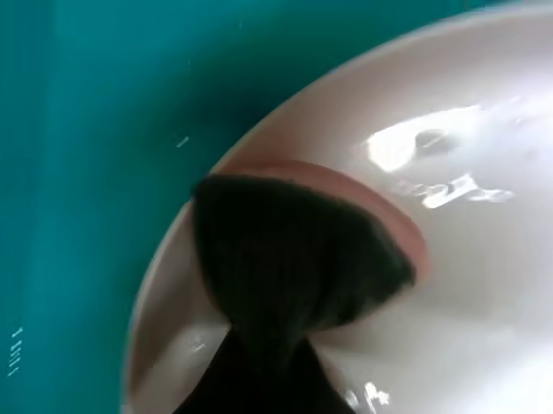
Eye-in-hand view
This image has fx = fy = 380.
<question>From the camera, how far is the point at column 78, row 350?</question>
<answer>~11.6 cm</answer>
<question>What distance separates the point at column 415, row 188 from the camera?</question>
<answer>~9.2 cm</answer>
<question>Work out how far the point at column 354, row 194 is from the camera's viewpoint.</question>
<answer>~9.4 cm</answer>
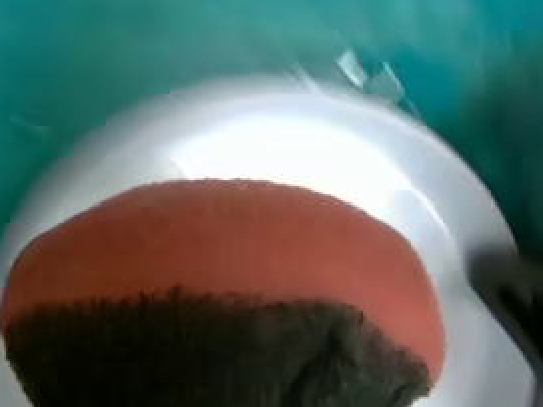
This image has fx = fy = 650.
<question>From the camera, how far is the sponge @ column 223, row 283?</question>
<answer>~6.9 cm</answer>
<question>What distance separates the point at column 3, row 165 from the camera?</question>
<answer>~20.9 cm</answer>
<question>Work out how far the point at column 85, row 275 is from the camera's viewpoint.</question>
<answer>~7.0 cm</answer>
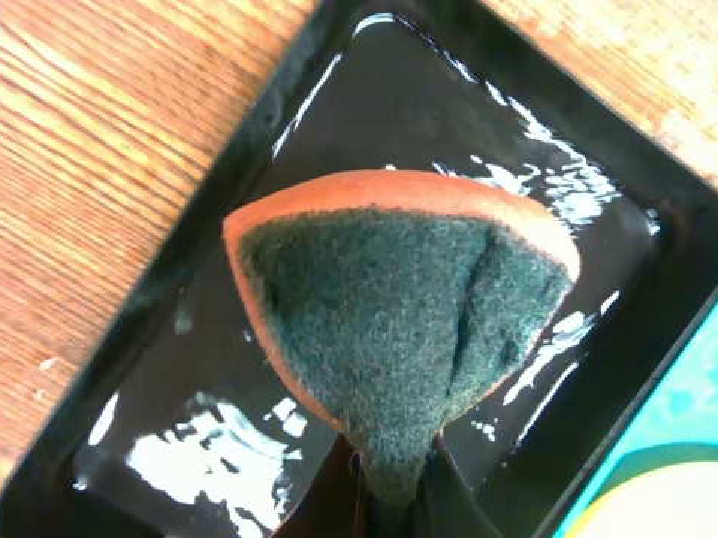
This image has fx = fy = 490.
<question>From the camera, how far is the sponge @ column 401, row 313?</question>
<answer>~5.9 cm</answer>
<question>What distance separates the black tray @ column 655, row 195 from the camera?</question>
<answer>~20.9 cm</answer>
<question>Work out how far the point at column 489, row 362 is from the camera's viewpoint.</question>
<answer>~6.2 cm</answer>
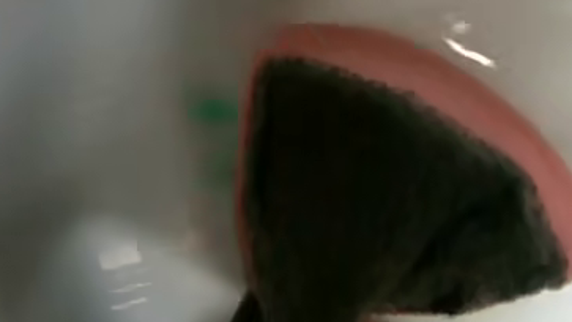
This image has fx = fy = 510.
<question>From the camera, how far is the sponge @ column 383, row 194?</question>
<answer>~8.4 cm</answer>
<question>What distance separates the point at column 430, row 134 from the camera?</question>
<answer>~8.8 cm</answer>
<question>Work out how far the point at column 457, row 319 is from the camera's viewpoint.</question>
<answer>~10.2 cm</answer>
